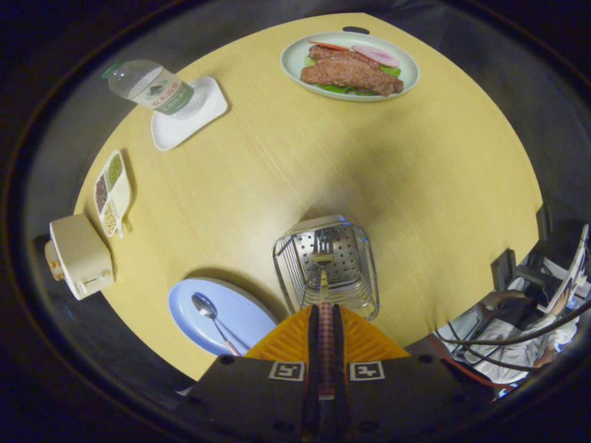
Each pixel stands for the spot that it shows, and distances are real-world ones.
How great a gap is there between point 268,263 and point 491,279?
15.73 inches

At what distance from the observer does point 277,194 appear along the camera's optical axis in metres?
0.255

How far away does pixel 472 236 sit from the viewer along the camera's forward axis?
0.225 metres

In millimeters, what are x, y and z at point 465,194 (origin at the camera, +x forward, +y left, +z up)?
(221, -250, 51)

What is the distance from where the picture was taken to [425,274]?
243 mm

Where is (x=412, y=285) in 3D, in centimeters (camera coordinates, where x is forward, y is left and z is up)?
(24.8, -17.0, -11.0)

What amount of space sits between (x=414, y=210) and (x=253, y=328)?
0.320m

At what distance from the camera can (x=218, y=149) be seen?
256mm

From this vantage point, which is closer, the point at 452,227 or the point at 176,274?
the point at 452,227

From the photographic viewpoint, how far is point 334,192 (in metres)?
0.246

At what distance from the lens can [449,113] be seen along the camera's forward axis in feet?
0.680

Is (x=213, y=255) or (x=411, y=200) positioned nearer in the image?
(x=411, y=200)

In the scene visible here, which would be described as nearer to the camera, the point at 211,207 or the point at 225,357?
the point at 225,357

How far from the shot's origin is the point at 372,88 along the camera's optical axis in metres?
0.193

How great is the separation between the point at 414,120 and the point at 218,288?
1.323 ft

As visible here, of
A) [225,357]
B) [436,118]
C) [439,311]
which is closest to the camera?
[225,357]

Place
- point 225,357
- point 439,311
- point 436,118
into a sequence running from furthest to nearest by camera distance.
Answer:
1. point 439,311
2. point 436,118
3. point 225,357

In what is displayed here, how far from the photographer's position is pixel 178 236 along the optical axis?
0.279m

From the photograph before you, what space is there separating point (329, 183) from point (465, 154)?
22.9 centimetres

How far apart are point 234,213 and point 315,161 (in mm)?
131

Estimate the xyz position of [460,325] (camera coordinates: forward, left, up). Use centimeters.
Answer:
(86.1, -111.6, -84.0)

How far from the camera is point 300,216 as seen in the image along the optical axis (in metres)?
0.256

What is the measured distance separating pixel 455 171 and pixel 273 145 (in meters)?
0.266
